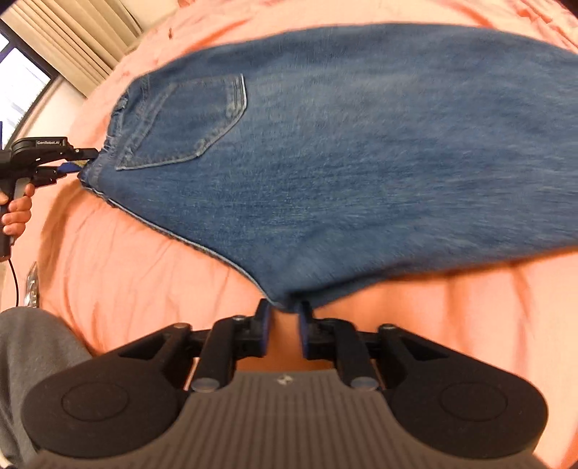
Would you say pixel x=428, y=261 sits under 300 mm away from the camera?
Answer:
yes
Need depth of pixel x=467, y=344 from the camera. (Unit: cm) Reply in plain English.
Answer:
The distance between the lens and pixel x=467, y=344 is 12 cm.
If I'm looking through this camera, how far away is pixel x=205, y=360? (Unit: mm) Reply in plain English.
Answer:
Measured from the camera, pixel x=205, y=360 is 67 mm away.
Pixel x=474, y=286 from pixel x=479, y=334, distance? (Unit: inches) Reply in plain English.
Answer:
The 3D distance between pixel x=474, y=286 and pixel x=479, y=334 comes to 1 in.
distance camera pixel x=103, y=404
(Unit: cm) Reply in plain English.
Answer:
Looking through the camera, pixel x=103, y=404 is about 4 cm away.
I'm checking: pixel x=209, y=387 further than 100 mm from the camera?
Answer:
no
